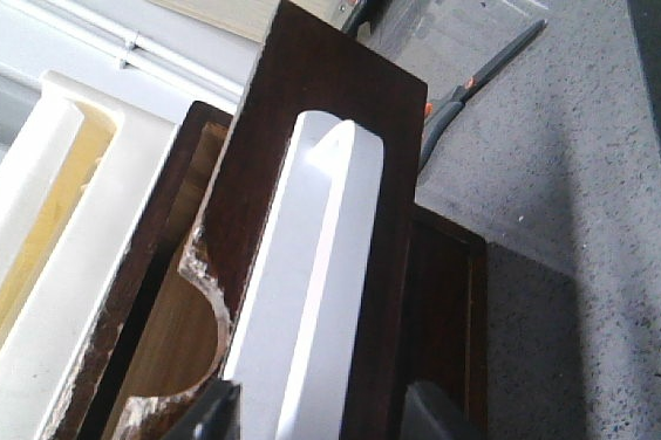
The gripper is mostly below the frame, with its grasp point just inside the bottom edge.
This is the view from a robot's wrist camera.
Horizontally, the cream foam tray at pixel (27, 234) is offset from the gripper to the left.
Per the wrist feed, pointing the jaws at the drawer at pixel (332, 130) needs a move up.
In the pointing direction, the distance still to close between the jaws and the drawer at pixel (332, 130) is 10.4 cm.
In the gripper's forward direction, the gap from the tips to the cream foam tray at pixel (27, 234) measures 15.2 cm.
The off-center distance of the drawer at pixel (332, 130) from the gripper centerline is 0.6 cm to the right.
